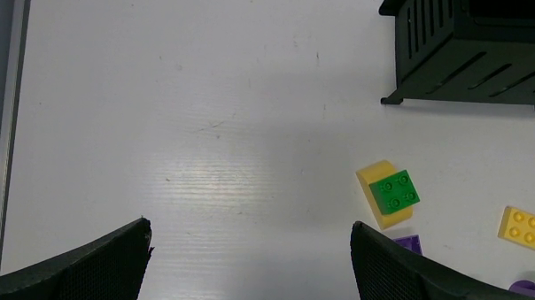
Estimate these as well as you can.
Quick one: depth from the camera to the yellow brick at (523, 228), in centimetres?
34.2 cm
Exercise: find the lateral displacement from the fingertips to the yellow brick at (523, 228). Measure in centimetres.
26.5 cm right
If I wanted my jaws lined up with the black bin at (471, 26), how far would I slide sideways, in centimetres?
14.6 cm right
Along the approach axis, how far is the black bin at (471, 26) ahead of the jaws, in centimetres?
15.1 cm
